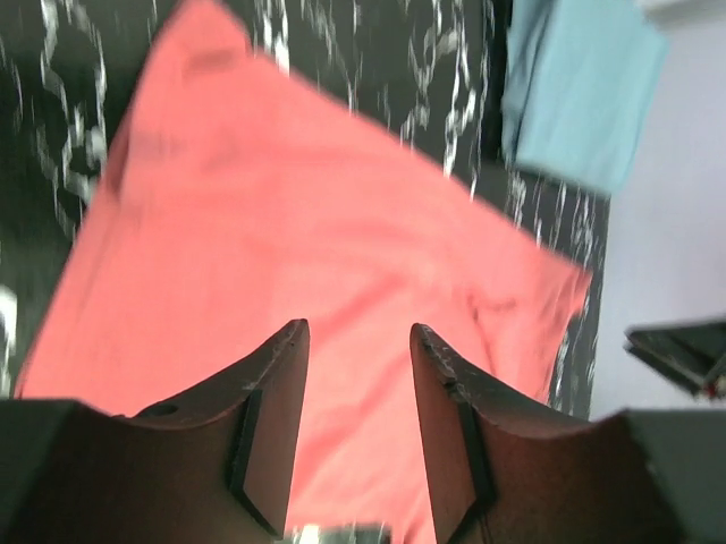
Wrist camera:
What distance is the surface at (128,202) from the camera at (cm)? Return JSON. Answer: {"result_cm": 27.1}
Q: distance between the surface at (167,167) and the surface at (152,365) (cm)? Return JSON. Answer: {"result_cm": 13.1}
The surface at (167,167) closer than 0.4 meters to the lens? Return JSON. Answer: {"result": true}
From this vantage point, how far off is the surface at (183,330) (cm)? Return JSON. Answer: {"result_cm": 30.2}
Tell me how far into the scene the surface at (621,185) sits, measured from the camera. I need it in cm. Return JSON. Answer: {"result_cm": 63.2}
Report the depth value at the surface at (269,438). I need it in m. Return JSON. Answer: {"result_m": 0.095}
